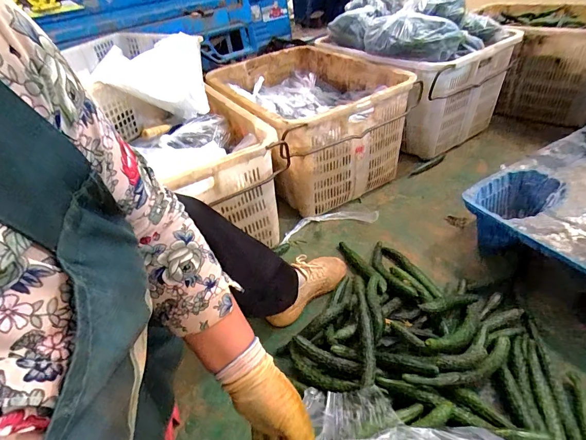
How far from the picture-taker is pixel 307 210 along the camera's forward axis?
109.1cm

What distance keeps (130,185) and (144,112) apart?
74.1 cm

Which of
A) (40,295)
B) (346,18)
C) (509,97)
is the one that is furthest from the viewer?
(509,97)

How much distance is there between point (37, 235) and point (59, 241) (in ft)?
0.04

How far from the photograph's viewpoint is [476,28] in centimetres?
117.9

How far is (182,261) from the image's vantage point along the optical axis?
368 millimetres

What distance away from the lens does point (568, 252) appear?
702mm

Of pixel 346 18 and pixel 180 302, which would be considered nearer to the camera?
pixel 180 302

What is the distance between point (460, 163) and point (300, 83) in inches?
28.37

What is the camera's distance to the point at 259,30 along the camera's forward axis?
5.332ft

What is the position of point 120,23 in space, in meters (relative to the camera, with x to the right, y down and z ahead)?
(-0.607, -0.691, 1.217)

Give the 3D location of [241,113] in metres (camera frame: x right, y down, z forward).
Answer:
(-0.144, -0.298, 0.963)

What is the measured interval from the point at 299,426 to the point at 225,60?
4.965ft

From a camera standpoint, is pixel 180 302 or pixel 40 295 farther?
pixel 180 302

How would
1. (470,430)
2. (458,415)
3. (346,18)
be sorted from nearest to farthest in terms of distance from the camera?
(470,430) → (458,415) → (346,18)

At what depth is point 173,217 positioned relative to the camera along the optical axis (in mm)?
368

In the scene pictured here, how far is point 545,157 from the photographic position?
0.97m

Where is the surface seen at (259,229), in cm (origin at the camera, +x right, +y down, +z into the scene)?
(-9.0, 2.4, 93.1)

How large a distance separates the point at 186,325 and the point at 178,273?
0.06 meters

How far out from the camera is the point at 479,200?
0.91 meters

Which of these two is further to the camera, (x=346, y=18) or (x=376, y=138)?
(x=346, y=18)

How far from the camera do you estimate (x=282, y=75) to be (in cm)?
147.2

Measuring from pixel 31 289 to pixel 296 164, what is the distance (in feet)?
2.70
